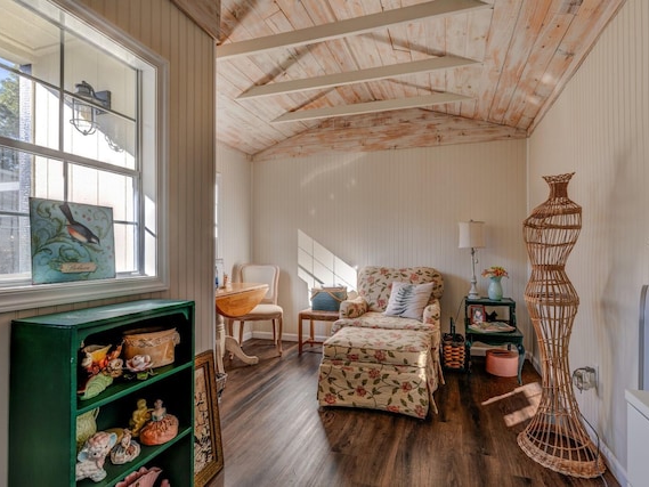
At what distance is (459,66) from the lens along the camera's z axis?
2774mm

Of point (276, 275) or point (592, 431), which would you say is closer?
point (592, 431)

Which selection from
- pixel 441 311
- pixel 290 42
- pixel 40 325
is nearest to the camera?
pixel 40 325

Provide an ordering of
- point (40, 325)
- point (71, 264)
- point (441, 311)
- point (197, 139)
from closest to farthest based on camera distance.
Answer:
point (40, 325)
point (71, 264)
point (197, 139)
point (441, 311)

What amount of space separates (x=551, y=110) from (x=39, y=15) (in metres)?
3.34

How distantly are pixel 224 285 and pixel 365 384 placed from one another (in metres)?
1.70

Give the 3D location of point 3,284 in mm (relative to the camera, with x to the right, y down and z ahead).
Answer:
(-1082, 139, 1243)

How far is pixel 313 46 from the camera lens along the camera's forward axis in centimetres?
294

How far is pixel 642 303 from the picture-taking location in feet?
4.74

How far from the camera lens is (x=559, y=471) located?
6.29 ft

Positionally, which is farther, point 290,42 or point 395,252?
point 395,252

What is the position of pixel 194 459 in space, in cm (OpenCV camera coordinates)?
(-62, 104, 177)

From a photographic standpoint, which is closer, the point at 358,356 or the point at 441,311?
the point at 358,356

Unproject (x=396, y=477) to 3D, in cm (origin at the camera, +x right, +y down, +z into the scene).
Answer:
(37, 121, 190)

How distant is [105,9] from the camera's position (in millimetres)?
1476

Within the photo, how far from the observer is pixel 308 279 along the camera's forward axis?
457 centimetres

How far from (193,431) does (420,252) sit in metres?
3.06

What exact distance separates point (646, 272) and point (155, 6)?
255cm

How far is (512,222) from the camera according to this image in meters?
3.85

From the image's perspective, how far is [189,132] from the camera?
1.98 meters

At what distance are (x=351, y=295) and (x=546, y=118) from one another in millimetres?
2575

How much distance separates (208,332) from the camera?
2128 millimetres

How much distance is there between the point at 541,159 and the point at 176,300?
3.24 meters
